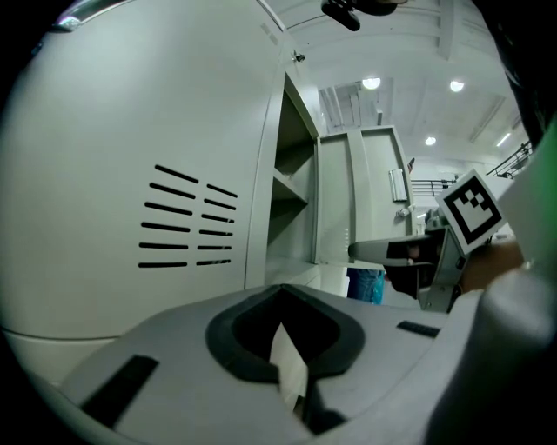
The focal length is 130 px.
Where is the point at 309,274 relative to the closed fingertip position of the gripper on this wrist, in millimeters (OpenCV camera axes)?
(60, 64, 170)

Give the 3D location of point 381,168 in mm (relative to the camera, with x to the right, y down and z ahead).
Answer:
(287, -152, 298)

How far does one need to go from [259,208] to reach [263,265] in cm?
6.4

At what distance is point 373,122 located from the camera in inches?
116.66

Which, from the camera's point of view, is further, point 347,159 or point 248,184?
point 347,159

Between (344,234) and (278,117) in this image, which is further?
(344,234)

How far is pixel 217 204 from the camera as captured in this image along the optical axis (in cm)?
9.7

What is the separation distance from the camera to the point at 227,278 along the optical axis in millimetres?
100

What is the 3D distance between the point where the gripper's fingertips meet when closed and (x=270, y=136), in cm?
17.1

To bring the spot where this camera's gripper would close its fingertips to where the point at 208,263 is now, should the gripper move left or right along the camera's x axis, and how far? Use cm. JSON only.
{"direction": "left", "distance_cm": 6.1}

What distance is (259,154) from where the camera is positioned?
135 mm

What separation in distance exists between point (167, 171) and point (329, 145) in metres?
0.459

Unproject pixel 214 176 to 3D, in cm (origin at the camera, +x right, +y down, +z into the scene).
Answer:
(-4.9, -3.4, 9.1)

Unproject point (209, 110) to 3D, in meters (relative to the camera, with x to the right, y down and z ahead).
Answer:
(-0.055, -0.089, 0.078)

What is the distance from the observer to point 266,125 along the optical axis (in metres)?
0.143

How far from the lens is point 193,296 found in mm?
74

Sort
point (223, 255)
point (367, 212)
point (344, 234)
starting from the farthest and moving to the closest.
point (344, 234), point (367, 212), point (223, 255)

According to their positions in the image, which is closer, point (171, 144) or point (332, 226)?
point (171, 144)

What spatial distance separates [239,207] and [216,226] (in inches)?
1.13

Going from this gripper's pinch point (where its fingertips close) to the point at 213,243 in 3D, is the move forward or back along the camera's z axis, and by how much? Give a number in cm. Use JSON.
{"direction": "back", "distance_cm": 1.9}

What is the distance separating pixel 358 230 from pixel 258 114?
323 mm

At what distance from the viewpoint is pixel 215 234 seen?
0.096 metres

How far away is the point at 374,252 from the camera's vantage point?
138 millimetres

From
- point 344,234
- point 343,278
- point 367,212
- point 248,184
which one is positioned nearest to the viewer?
point 248,184

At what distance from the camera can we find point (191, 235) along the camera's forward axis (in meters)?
0.076

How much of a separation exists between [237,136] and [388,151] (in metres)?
0.420

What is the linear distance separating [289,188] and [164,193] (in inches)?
11.07
